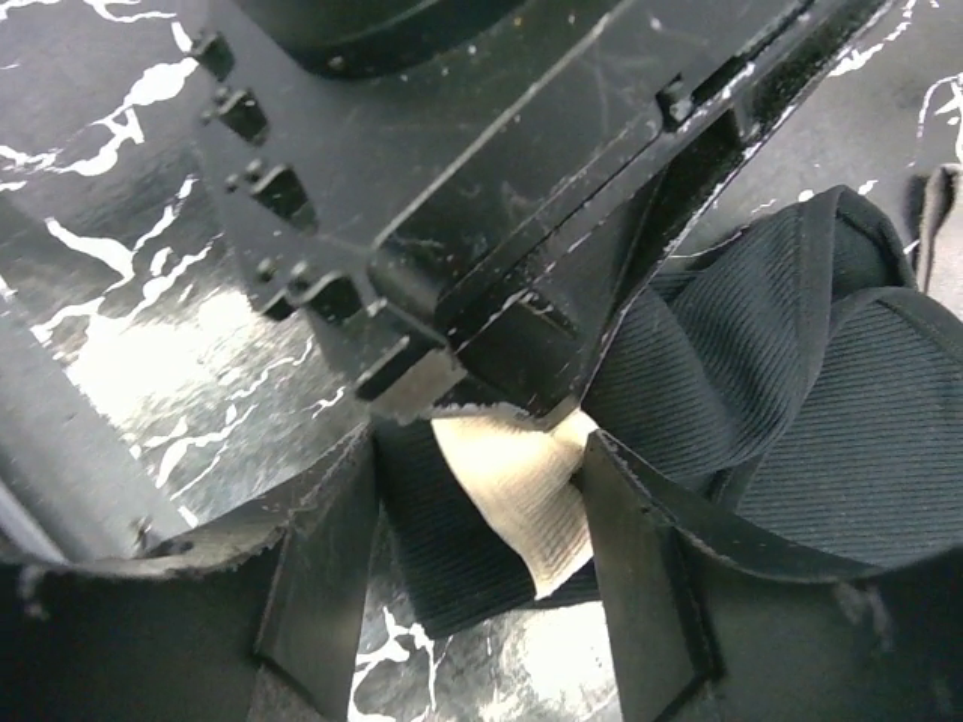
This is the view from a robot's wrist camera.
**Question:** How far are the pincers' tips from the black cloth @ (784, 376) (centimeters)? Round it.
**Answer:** about 8 centimeters

